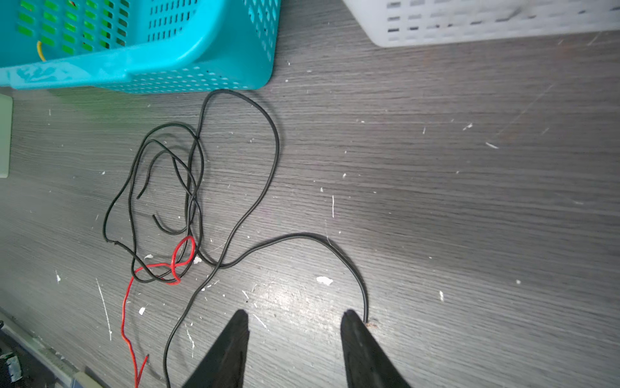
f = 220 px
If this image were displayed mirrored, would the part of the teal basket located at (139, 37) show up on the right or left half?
Right

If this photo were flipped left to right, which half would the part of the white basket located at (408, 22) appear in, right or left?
Left

